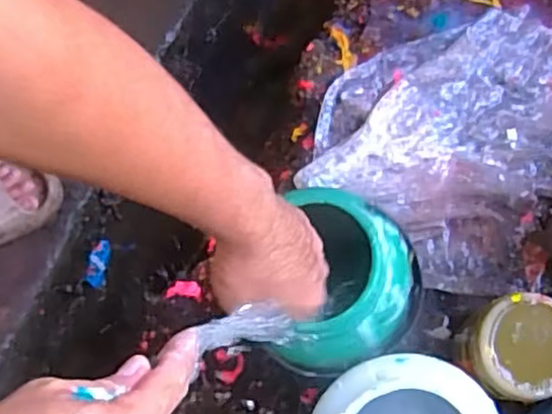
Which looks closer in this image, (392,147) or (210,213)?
(210,213)

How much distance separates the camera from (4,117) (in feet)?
1.146

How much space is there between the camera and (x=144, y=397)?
0.362m

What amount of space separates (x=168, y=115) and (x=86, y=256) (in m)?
0.821

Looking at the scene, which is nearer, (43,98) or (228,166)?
(43,98)

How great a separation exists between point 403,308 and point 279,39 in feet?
2.541

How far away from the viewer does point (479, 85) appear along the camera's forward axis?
81.0 centimetres

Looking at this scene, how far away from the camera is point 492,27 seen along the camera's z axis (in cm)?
82.7

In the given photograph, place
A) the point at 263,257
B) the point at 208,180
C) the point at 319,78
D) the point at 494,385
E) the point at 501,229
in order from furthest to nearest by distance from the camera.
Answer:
the point at 319,78, the point at 501,229, the point at 494,385, the point at 263,257, the point at 208,180

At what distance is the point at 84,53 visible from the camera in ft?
1.152

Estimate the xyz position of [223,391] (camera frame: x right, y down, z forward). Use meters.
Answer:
(-0.056, 0.201, 0.758)

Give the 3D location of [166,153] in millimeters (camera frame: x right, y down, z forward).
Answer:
(-61, -30, 400)

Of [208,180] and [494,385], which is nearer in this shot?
[208,180]

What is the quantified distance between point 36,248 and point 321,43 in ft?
1.791

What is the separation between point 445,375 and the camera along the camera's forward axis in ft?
1.724

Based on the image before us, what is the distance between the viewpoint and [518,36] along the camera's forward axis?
0.820 metres

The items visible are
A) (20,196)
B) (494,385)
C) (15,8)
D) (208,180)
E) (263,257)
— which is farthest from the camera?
(20,196)

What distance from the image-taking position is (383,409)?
27.36 inches

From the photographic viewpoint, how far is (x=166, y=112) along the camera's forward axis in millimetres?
398

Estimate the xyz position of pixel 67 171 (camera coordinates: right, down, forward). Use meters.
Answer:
(-0.111, -0.019, 0.391)

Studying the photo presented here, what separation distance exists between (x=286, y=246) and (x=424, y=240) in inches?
12.36

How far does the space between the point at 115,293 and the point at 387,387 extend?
0.765 metres

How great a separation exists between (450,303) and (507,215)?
0.403 feet
